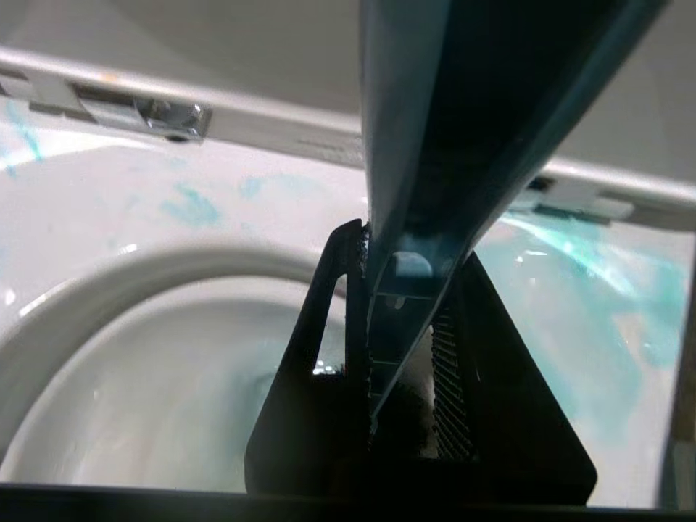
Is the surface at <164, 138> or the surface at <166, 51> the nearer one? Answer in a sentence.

The closer one is the surface at <166, 51>.

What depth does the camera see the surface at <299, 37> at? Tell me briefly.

152mm, roughly.

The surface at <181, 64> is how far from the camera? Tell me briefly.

Roughly 178mm.

